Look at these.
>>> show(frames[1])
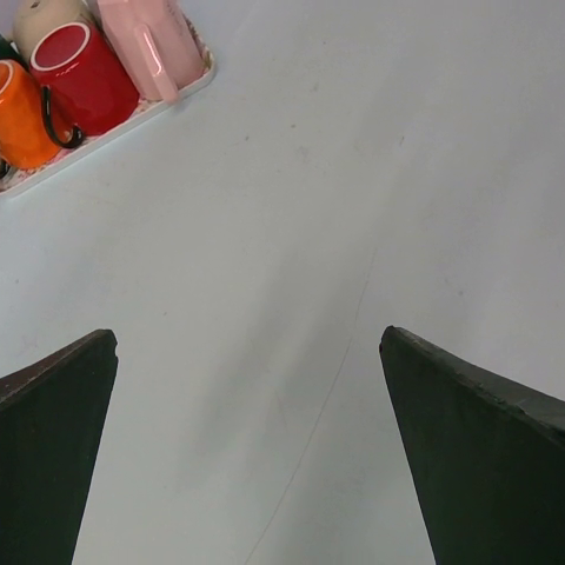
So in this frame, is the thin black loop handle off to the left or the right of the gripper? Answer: left
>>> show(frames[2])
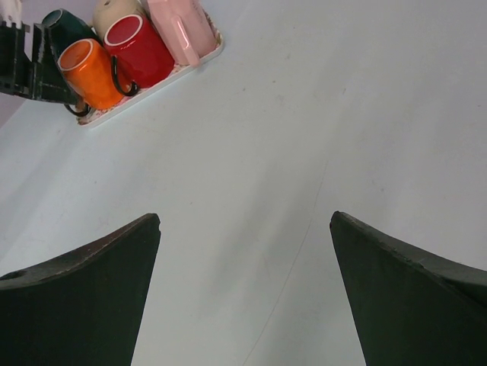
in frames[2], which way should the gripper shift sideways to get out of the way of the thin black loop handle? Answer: right
